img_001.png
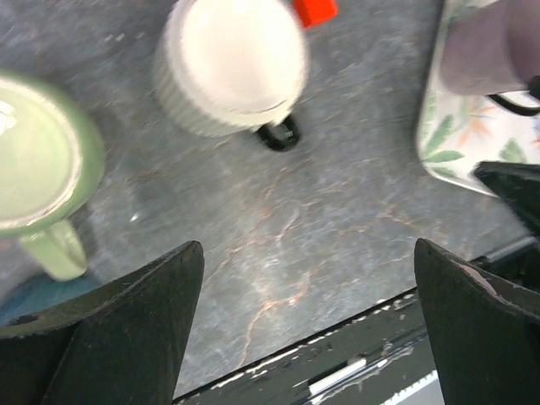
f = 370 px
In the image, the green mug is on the left.
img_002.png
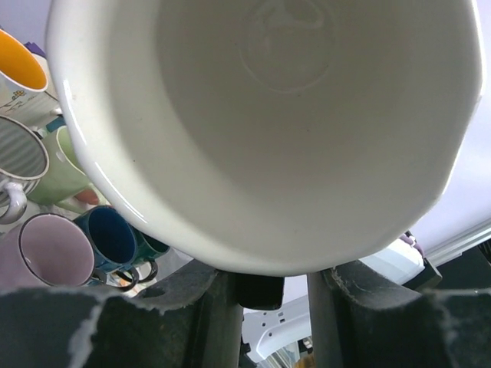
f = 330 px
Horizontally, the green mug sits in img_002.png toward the left.
